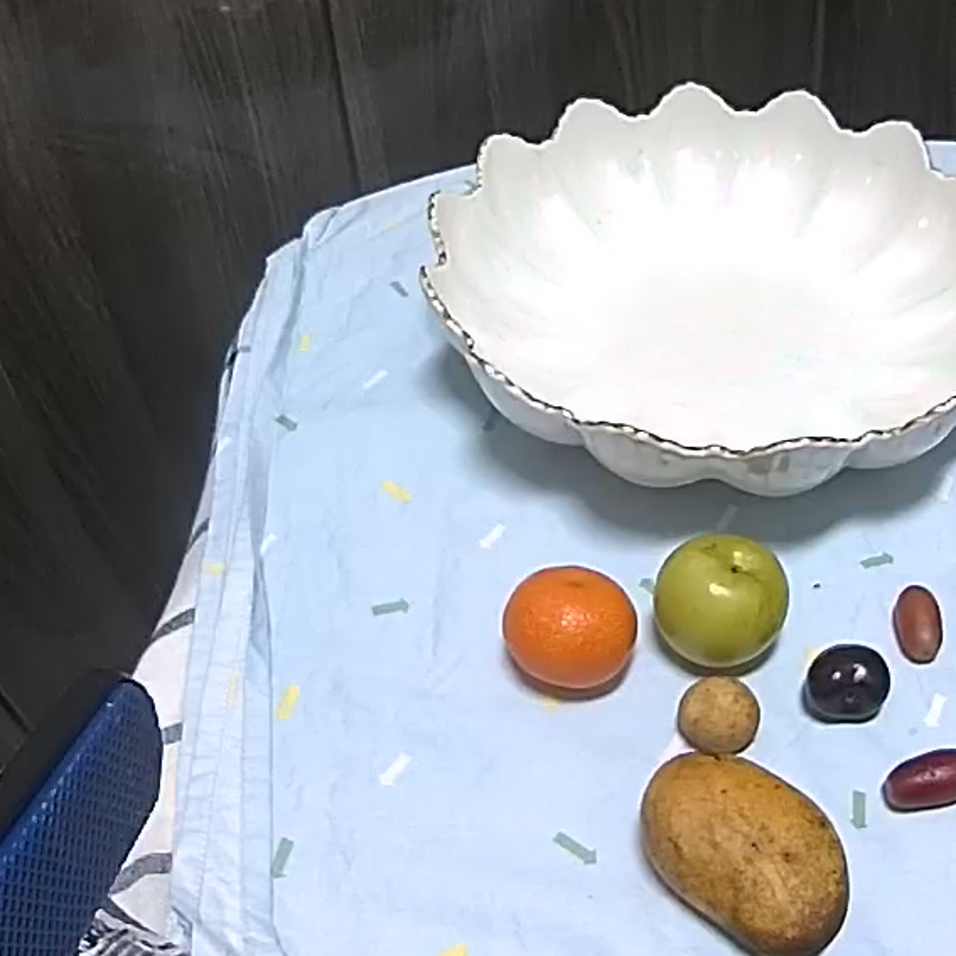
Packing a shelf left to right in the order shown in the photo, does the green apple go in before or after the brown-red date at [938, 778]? Before.
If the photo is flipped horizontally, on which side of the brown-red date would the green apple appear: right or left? Right.
